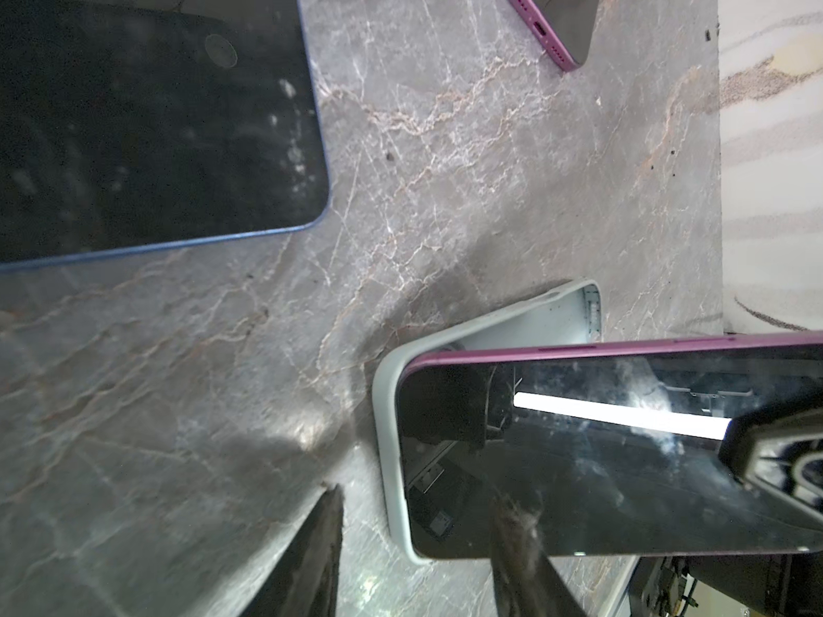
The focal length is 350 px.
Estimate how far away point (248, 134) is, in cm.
8.3
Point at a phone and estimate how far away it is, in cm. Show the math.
Location: (583, 430)
Endpoints: (637, 342), (648, 555)
Size in pixels = √((648 - 637)² + (555 - 342)²) = 213 px
Physical size ≈ 7.0 cm
Distance = focal length · physical size / size in pixels = 350 · 7.0 / 213 = 11.5 cm
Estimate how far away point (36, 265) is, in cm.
6.3
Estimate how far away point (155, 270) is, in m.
0.079
